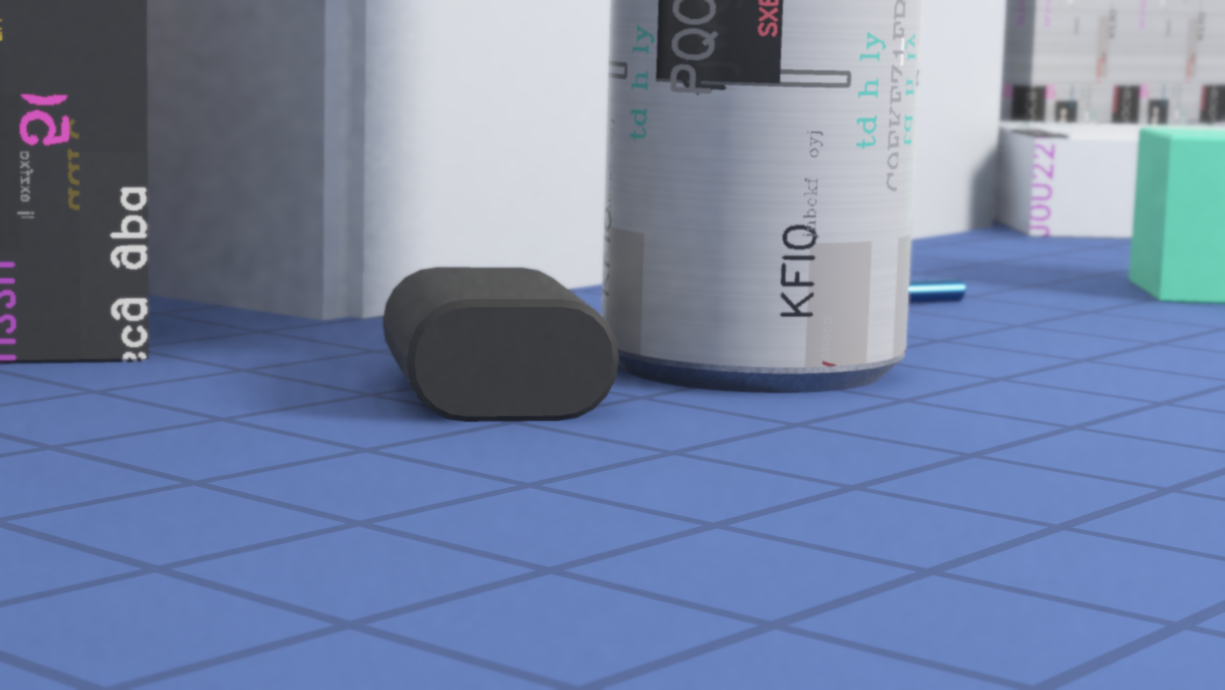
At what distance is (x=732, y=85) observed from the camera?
350 millimetres

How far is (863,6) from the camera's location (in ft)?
1.153

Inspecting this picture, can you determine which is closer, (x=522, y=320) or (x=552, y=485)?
(x=552, y=485)

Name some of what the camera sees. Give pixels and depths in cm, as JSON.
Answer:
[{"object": "charger", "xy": [499, 344], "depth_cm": 32.7}]

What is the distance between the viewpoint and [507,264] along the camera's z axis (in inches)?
18.39

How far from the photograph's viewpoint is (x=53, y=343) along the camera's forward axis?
369 mm

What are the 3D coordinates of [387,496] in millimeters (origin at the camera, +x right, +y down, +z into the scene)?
(-29, 19, 279)

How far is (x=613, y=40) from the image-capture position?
36.8 cm

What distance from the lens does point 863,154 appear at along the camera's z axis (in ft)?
1.167

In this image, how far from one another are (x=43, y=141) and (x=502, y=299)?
90 millimetres

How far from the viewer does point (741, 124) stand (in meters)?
0.351

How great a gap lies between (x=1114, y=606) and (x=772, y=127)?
0.133 m

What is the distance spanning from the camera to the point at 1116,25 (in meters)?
0.730

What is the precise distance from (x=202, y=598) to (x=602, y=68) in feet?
0.899

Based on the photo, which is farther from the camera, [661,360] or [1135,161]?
[1135,161]

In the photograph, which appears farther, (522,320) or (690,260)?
(690,260)

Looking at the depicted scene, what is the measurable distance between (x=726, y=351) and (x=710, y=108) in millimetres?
39

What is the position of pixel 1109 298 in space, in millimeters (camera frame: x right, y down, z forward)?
(112, -11, 495)
